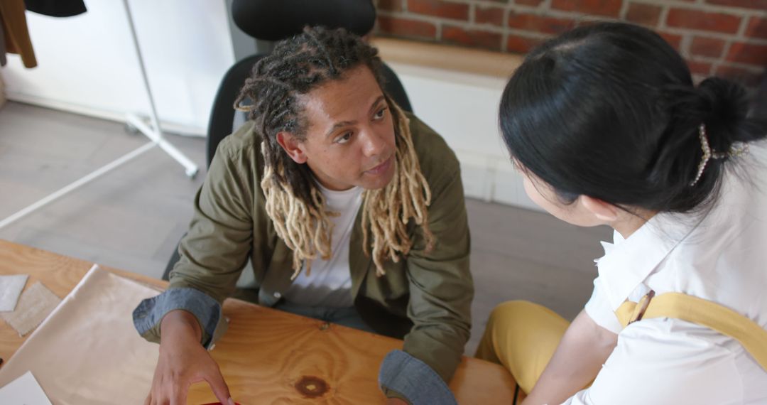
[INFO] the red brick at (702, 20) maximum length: 0.2 meters
